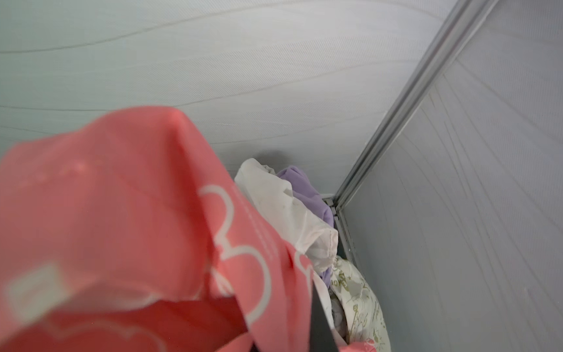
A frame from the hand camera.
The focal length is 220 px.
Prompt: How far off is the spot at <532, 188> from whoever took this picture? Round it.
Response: Approx. 26 centimetres.

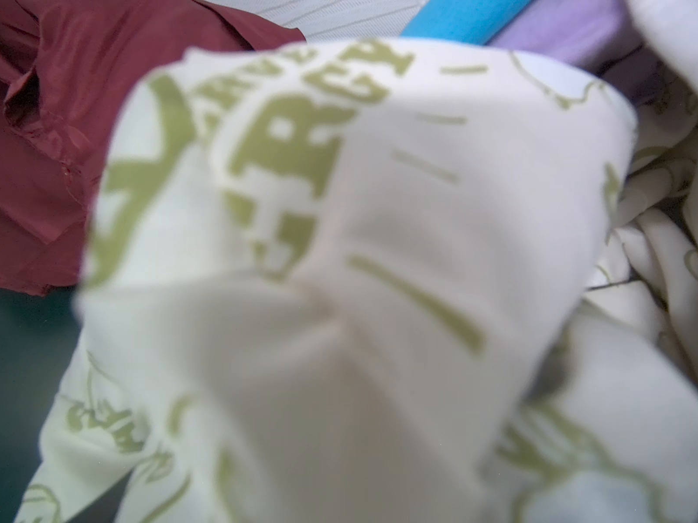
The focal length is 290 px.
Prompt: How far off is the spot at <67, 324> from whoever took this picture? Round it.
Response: Approx. 19 centimetres.

